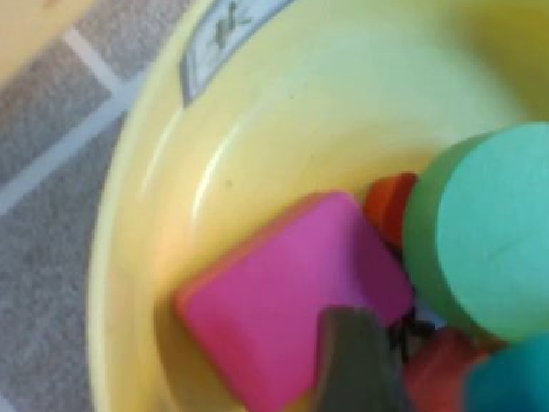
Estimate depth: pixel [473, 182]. 139mm
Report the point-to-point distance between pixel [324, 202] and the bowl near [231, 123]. 21mm
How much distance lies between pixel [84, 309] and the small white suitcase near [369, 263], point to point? not in the image
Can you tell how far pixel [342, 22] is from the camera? 151mm
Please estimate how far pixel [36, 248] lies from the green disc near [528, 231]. 80mm
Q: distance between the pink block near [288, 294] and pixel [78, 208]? 39mm
